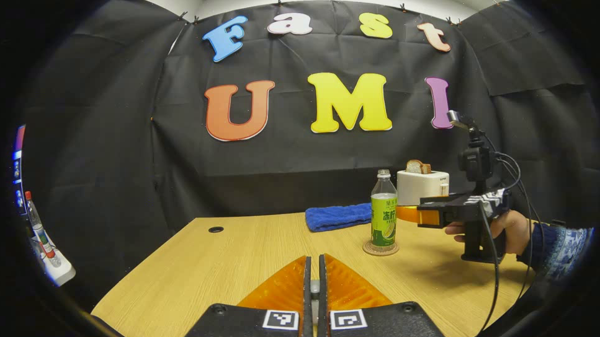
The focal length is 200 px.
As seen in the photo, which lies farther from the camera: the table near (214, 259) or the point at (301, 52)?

The point at (301, 52).

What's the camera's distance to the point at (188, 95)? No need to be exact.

Around 29in.

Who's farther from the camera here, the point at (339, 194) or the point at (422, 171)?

The point at (339, 194).

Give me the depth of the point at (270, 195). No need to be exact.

Around 29in.

